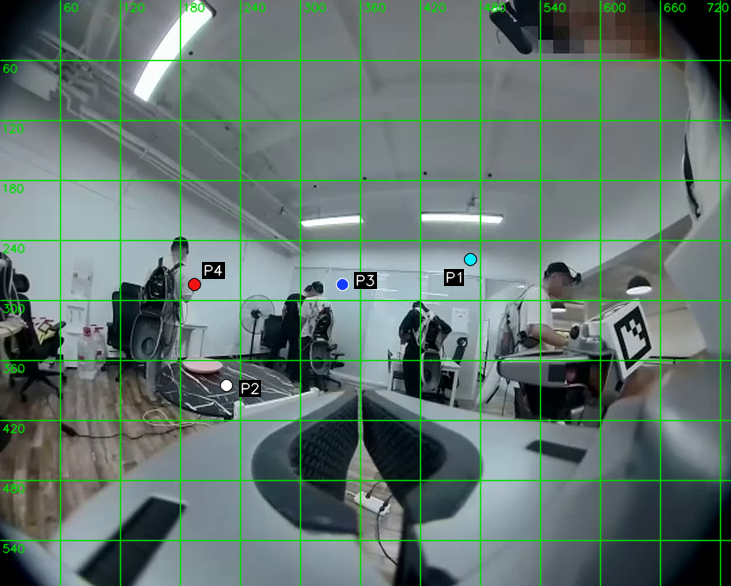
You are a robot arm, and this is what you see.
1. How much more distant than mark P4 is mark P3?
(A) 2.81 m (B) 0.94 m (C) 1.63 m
(C)
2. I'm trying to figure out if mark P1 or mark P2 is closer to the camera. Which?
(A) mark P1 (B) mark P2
(B)
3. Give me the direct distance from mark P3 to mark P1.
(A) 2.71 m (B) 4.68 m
(A)
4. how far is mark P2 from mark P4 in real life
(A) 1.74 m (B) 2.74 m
(B)
